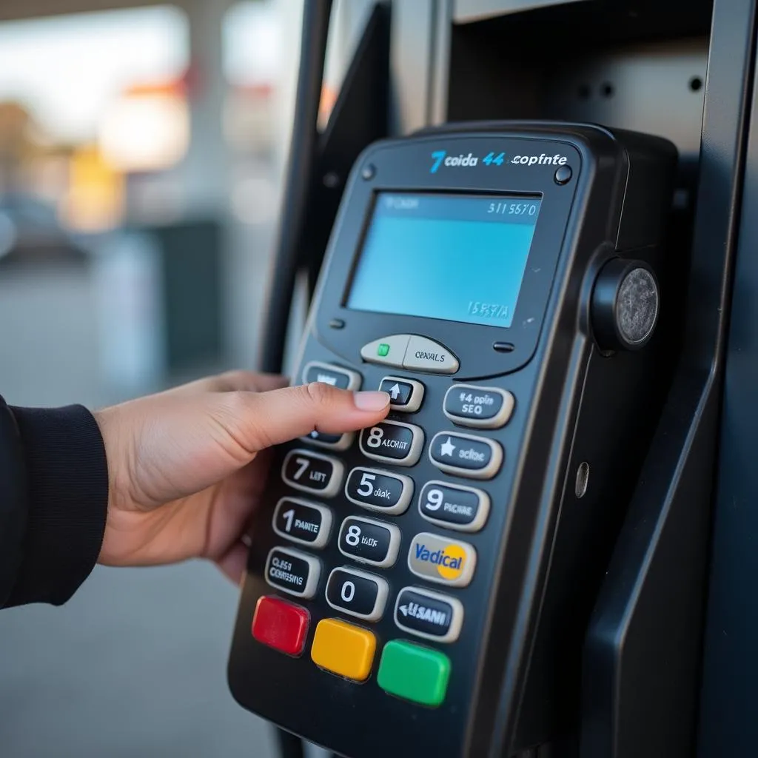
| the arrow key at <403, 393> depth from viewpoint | 0.483 metres |
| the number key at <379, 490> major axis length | 0.023 metres |
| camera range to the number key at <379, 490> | 0.480 metres |
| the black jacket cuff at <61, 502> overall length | 0.074 metres |
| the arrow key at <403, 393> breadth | 0.016 metres |
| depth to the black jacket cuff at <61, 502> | 0.523 metres |
